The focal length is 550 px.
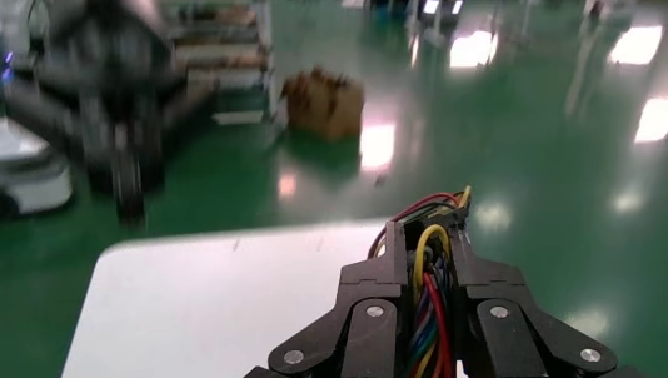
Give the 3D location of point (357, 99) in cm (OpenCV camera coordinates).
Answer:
(13.2, -47.6, 299.8)

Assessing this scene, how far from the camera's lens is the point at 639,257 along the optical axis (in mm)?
2114

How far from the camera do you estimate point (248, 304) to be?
0.886 meters

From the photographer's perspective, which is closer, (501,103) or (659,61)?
(501,103)

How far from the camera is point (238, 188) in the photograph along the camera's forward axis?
2551 mm

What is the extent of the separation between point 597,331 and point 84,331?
62.39 inches

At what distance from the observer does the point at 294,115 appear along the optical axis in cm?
318.6

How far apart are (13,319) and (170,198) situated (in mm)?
826

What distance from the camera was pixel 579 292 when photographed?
6.305 ft

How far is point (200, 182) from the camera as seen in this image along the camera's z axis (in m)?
2.593

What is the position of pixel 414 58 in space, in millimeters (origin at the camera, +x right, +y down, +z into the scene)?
(651, -1033, 4408)

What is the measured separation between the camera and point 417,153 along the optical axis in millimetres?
2904

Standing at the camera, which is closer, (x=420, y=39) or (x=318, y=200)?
(x=318, y=200)

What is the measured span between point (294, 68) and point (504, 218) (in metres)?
2.229

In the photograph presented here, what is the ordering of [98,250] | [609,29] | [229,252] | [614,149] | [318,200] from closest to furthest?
[229,252] < [98,250] < [318,200] < [614,149] < [609,29]

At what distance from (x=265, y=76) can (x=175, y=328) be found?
2.596 metres

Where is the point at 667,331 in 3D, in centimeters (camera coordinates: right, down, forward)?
(115.0, 48.8, 173.7)

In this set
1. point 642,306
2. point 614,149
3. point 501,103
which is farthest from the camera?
point 501,103

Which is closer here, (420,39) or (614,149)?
(614,149)

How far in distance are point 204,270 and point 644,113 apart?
351.7 centimetres

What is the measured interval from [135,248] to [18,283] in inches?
47.24

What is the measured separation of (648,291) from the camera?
6.310 ft

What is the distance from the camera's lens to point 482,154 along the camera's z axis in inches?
114.32
